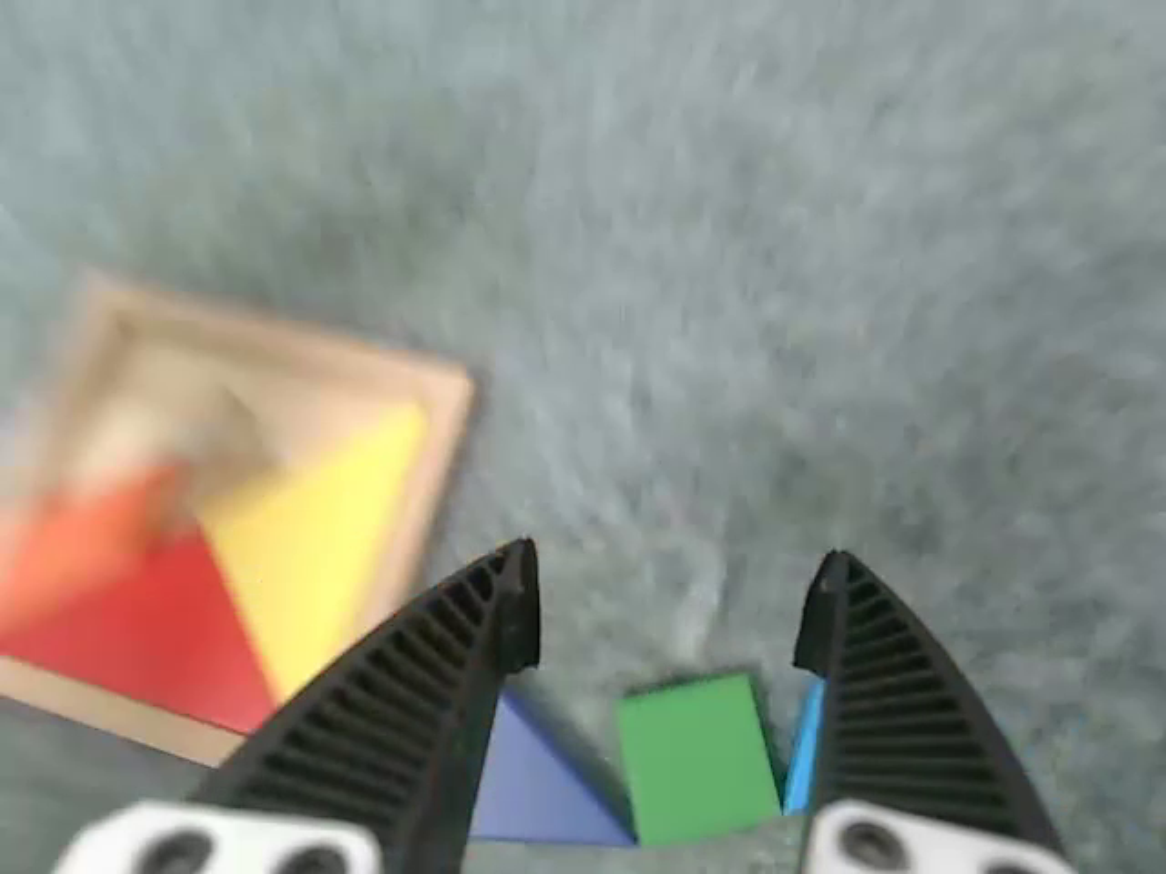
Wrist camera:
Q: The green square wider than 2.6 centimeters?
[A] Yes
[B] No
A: A
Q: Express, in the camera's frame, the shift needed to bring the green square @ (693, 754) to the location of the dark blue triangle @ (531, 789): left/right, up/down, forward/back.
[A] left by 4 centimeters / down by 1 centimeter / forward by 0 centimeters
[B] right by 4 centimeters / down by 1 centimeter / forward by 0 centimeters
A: A
